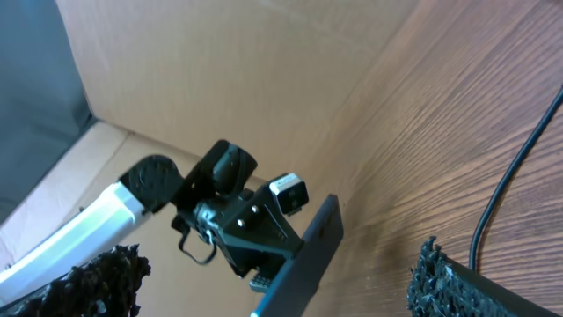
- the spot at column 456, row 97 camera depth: 33.0 centimetres
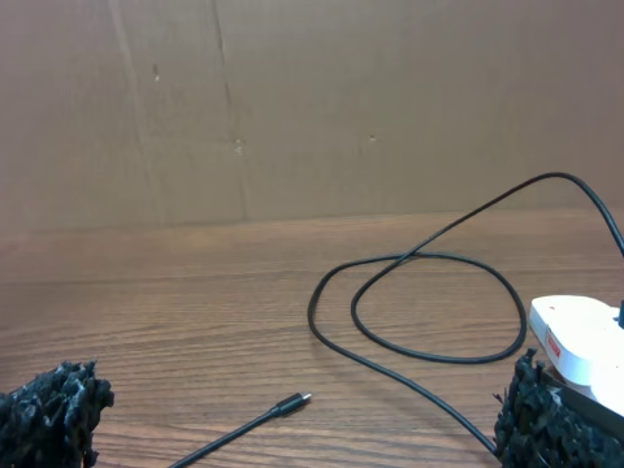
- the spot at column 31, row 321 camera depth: 46.2 centimetres
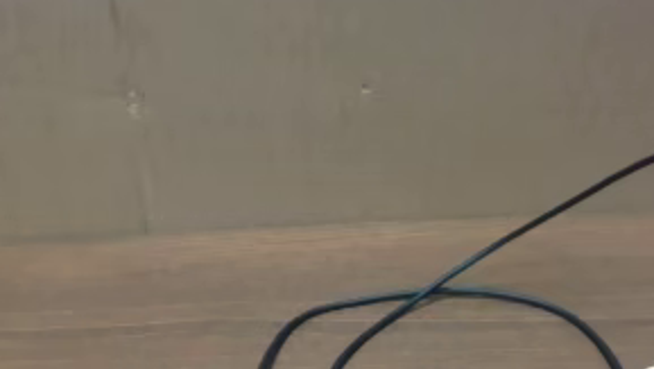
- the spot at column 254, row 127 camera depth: 61.9 centimetres
